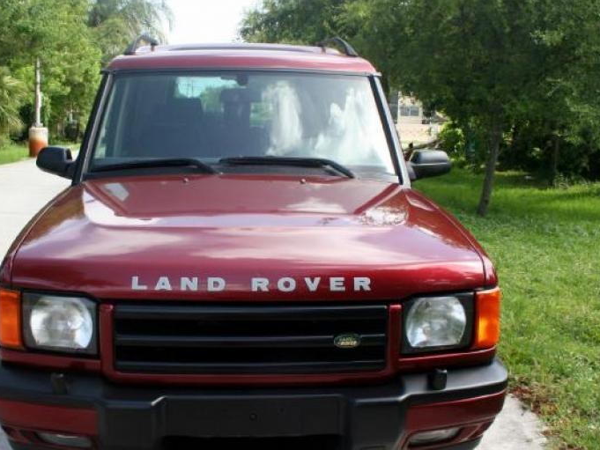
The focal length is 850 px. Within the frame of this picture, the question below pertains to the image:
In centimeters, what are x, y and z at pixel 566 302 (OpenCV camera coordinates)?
(213, 62, 693)

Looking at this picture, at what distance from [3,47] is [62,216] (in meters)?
16.3

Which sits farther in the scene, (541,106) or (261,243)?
(541,106)

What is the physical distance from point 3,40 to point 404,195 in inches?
638

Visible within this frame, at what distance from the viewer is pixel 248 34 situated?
29399mm

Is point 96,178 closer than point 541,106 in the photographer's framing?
Yes

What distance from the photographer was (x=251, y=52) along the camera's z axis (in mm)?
4730

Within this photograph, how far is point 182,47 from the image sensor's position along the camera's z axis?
503 cm

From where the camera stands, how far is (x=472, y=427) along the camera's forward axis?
3106mm

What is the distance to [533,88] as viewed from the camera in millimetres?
11847

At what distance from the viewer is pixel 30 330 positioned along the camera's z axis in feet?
9.52

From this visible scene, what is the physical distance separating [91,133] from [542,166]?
658 inches

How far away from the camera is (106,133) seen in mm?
4188

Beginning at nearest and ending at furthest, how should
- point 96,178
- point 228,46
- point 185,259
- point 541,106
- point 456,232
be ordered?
point 185,259
point 456,232
point 96,178
point 228,46
point 541,106

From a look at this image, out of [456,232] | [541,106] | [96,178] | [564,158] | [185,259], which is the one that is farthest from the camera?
[564,158]

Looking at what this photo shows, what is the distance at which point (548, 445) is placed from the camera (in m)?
4.16

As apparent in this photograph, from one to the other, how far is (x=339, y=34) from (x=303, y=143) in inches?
715

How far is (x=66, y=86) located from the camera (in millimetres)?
34299

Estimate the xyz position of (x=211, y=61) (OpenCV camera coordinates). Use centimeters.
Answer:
(-47, -87, 445)

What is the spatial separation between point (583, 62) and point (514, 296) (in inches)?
216

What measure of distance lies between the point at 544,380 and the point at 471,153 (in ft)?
54.5

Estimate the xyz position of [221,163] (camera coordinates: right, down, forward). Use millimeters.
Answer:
(-370, -291, 3975)

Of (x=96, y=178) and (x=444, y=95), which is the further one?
(x=444, y=95)
